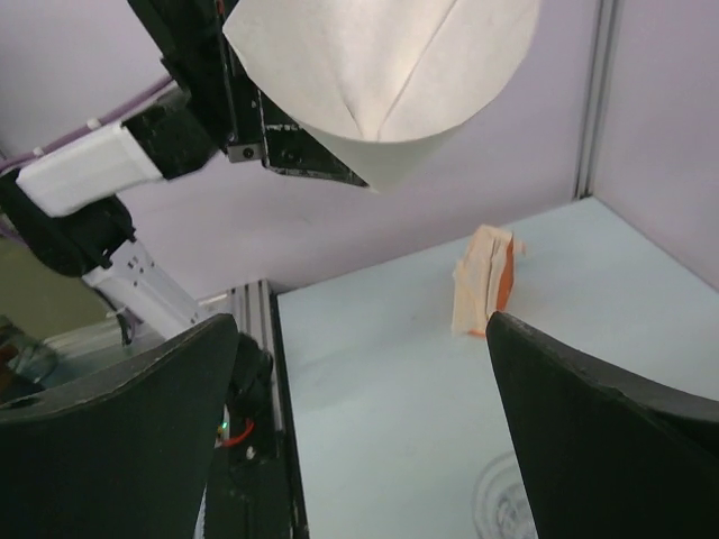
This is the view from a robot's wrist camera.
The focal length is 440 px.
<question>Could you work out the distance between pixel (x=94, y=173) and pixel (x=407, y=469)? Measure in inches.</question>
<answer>The Euclidean distance from pixel (x=94, y=173) to pixel (x=407, y=469) measures 20.0 in.</answer>
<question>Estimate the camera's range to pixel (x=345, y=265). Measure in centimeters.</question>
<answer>The depth of pixel (x=345, y=265) is 99.1 cm.</answer>
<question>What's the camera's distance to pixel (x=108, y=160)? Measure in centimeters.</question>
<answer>In this image, the depth of pixel (x=108, y=160) is roughly 37.6 cm.</answer>
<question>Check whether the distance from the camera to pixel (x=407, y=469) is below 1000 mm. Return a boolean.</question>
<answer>true</answer>
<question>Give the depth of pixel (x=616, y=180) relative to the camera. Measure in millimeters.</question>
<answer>Measured from the camera, pixel (x=616, y=180) is 879 mm away.</answer>
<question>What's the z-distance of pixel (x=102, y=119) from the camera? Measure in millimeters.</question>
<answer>The depth of pixel (x=102, y=119) is 375 mm.</answer>
